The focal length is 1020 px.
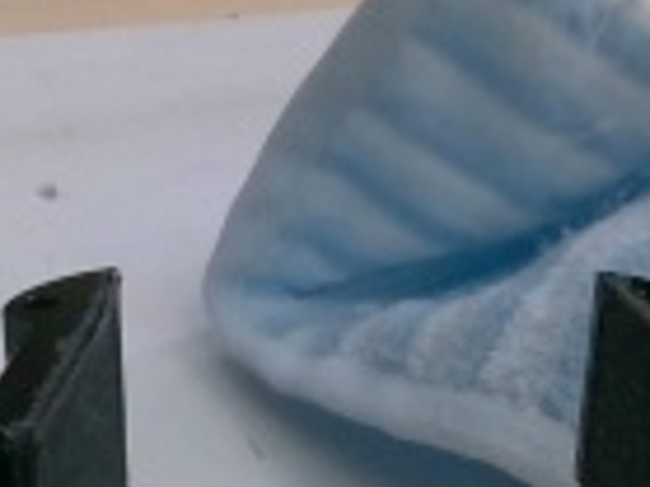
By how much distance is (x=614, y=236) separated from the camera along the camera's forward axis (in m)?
0.226

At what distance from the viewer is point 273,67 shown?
0.368 meters

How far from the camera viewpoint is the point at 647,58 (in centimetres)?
23.2

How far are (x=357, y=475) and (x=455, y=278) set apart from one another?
2.02 inches

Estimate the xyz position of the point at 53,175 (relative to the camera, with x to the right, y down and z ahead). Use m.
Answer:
(-0.076, -0.019, 0.279)

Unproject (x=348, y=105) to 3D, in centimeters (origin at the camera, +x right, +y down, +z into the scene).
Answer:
(0.5, -3.0, 22.8)

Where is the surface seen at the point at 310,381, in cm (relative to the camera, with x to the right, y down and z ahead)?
(-0.3, 2.9, 21.3)

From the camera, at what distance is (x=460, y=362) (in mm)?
204

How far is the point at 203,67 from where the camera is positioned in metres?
0.355

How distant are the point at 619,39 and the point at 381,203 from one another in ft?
0.206

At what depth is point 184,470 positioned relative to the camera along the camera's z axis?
0.660 ft

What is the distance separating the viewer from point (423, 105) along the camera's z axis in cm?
22.7

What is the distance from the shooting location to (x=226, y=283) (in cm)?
23.0

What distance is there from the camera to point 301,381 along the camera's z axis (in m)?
0.213

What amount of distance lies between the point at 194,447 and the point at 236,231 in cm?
5.1

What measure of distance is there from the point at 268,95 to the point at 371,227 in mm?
130
